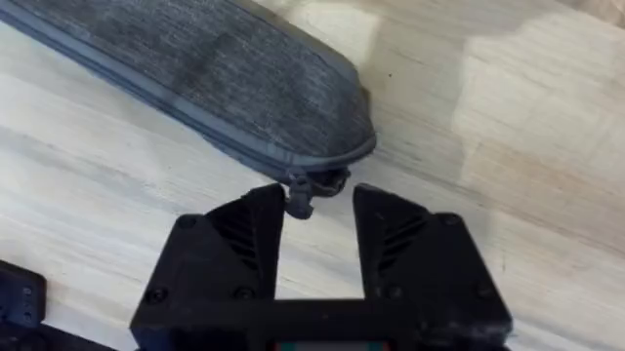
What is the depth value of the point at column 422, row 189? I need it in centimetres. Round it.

approximately 27 cm

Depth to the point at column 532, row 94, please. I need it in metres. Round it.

approximately 0.23 m

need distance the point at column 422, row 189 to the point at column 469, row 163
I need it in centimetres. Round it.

approximately 4 cm

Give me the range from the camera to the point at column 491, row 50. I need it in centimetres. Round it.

approximately 23 cm

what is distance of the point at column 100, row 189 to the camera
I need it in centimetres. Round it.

approximately 31 cm

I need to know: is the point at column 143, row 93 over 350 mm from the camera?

nope

